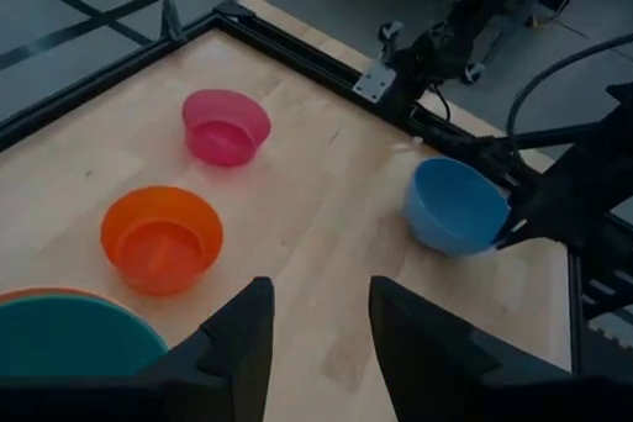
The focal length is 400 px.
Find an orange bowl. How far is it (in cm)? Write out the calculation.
Position in the image: (161, 232)
Edges: (118, 270), (207, 203)
Apparent size = sqrt((207 - 118)^2 + (270 - 203)^2) = 111 px
Actual size: about 11.3 cm
Depth = focal length * actual size / apparent size = 400 * 11.3 / 111 = 40.7 cm
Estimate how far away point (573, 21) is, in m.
3.835
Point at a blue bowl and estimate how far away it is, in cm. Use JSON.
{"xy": [454, 205], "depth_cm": 58.3}
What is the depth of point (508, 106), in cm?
245.6
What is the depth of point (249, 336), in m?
0.071
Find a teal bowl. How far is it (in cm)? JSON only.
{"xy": [43, 335], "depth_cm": 28.3}
